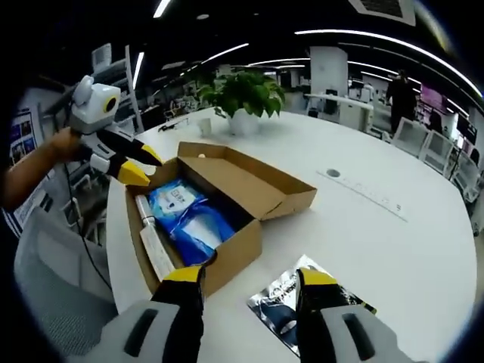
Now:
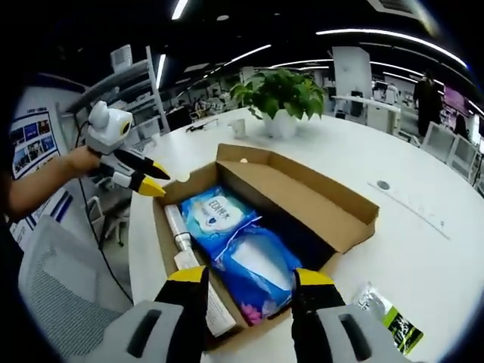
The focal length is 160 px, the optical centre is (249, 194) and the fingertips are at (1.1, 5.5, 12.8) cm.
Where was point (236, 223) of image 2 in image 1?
[188, 205]
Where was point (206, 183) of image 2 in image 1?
[169, 176]
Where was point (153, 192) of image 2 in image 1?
[133, 179]
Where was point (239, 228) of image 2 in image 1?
[188, 208]
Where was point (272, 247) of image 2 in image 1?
[213, 220]
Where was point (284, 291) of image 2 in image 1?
[213, 250]
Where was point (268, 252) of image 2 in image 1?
[209, 224]
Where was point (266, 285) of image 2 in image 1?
[203, 247]
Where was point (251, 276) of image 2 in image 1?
[193, 241]
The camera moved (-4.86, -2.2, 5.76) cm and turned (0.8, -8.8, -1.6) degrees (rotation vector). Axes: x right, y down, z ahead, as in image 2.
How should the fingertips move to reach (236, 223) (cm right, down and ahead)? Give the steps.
In image 1: (188, 205)
Lens distortion: too large to triangulate
Estimated depth ≈ 24.1 cm
Right of the camera = (x - centre x) × depth / focal length = (236 - 249) × 24.1 / 160 = -2.0 cm
Down from the camera = (y - centre y) × depth / focal length = (223 - 194) × 24.1 / 160 = 4.4 cm
From the fingertips = (right, down, depth) - fingertips = (-2.0, 4.4, 24.1) - (1.1, 5.5, 12.8) = (-3.1, -1.1, 11.3) cm
Between the fingers? no
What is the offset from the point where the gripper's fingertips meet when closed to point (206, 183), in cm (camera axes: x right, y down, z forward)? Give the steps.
In image 1: (169, 176)
Lens distortion: small
With the camera's turn undone = (169, 176) rotated by (-0.8, 8.8, 1.6) degrees = (198, 178)
Shift in x = 198 - 206 = -8 px, too small to triangulate
Estimated depth ≈ 33.6 cm
Right of the camera ≈ -9.3 cm
Down from the camera ≈ -2.4 cm
From the fingertips = (right, down, depth) - fingertips = (-9.3, -2.4, 33.6) - (1.1, 5.5, 12.8) = (-10.4, -7.9, 20.8) cm
Between the fingers? no
